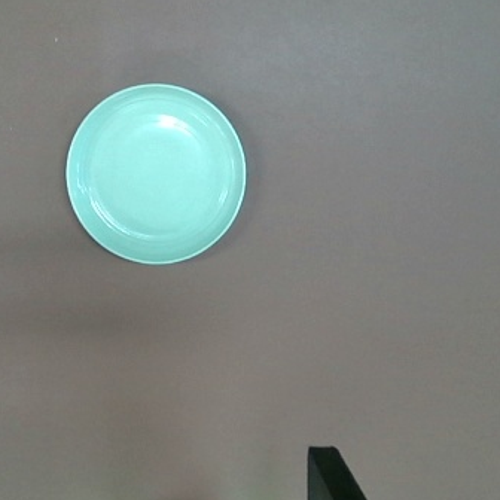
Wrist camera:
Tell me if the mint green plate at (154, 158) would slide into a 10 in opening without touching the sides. Yes
